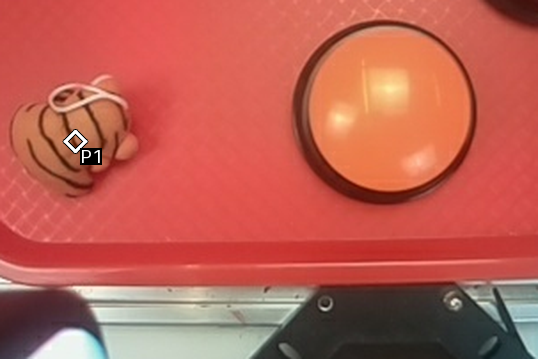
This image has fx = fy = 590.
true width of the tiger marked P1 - 5 cm
